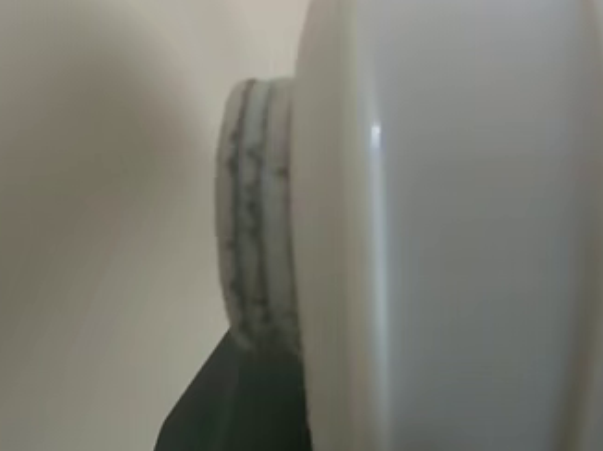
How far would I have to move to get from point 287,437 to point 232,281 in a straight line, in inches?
0.6
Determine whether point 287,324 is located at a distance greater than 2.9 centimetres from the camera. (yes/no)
Yes.
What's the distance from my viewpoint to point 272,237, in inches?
2.4
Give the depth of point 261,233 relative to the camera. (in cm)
6.2
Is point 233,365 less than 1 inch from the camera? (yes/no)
No.
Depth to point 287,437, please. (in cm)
6.2
